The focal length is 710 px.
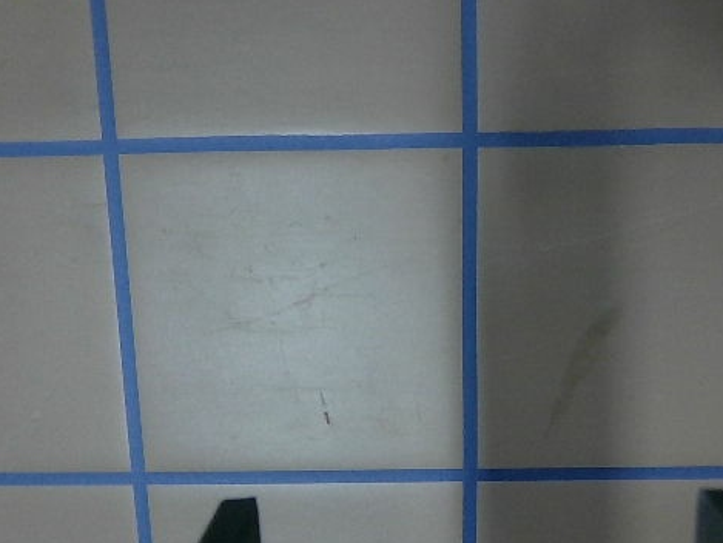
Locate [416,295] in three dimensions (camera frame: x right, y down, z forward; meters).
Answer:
(0.038, 0.016, 0.491)

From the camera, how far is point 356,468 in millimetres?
521

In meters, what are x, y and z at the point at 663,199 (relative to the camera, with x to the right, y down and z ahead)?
(0.202, -0.048, 0.461)

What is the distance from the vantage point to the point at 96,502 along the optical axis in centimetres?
54.5

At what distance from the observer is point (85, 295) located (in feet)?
1.680

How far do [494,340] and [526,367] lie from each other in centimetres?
3.1

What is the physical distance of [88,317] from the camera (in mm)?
515

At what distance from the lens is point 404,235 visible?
19.01 inches

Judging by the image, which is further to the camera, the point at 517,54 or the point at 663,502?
the point at 663,502

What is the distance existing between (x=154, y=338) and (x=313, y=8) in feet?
0.821

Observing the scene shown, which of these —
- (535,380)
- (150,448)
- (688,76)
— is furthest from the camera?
(150,448)

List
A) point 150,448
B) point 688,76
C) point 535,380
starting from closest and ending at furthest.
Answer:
point 688,76 < point 535,380 < point 150,448

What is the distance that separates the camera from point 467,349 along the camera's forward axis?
1.624 ft

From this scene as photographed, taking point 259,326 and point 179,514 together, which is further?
point 179,514

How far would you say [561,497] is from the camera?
51.1cm

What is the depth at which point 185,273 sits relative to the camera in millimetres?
502

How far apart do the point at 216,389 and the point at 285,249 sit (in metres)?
0.114

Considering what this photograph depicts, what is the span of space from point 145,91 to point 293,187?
0.375 feet

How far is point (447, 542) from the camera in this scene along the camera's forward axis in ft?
1.728

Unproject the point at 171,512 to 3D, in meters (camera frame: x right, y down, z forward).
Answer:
(-0.138, 0.177, 0.541)

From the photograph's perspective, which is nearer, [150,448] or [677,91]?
[677,91]

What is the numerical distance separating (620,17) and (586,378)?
0.799ft

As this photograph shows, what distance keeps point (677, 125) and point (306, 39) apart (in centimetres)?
24.9
